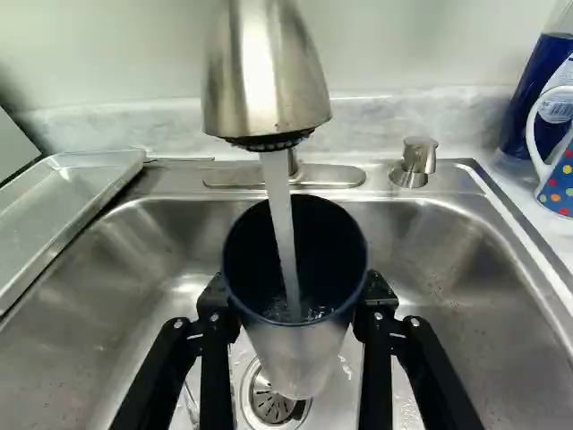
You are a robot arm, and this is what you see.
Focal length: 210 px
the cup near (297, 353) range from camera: 111 millimeters.
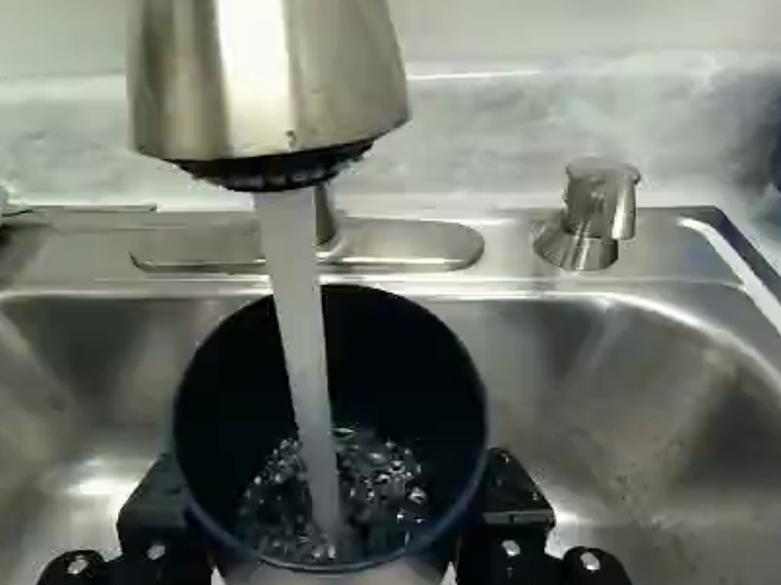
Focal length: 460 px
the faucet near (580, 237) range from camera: 306 millimeters.
